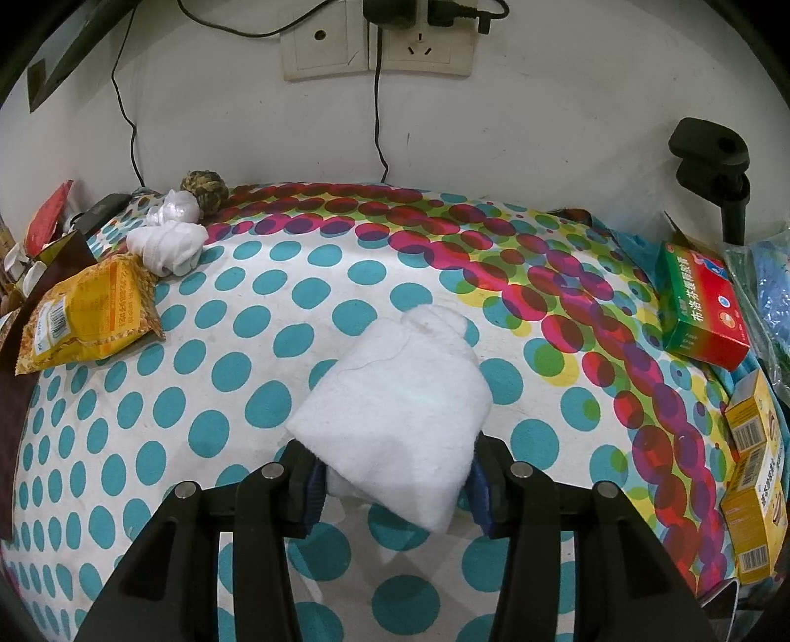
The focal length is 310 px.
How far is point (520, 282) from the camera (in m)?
0.184
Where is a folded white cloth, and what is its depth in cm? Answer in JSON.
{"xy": [395, 400], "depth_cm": 8.5}
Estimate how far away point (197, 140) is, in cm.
25.8
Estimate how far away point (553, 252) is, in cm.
20.7
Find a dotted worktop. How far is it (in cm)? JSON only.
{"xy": [257, 277], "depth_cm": 18.9}
